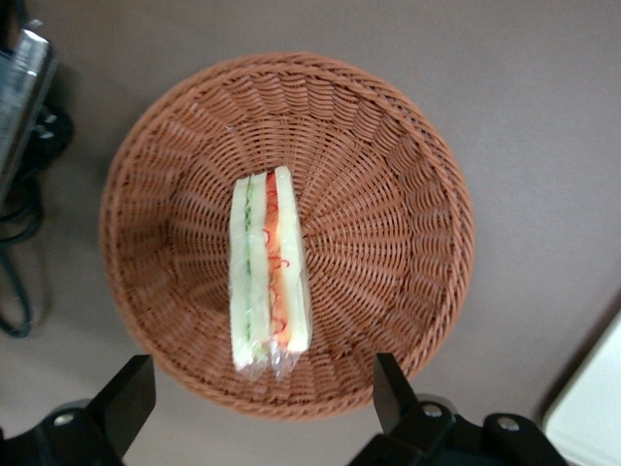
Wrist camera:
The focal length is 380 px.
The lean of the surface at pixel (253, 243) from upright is 49°.
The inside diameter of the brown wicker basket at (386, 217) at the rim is 27.3 cm.
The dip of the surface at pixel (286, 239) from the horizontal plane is 38°.
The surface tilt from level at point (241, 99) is 61°.
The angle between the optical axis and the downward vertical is 11°.
